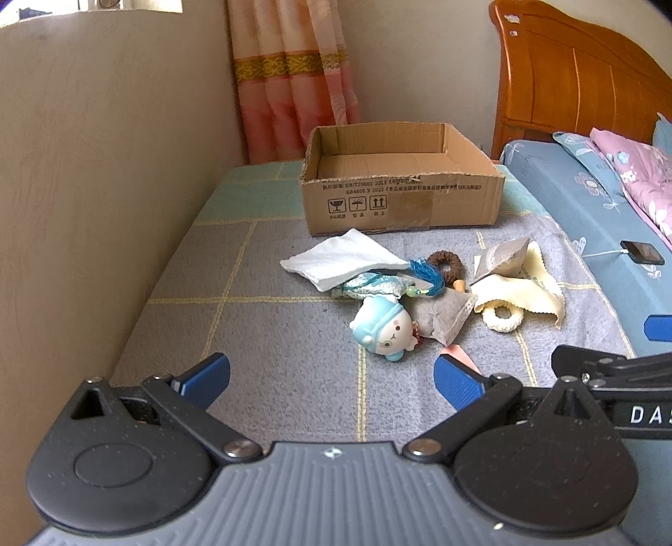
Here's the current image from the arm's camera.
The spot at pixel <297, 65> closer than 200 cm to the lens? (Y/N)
Y.
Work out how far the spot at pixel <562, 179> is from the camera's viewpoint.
73.8 cm.
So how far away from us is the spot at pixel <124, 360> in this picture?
27.1 cm.
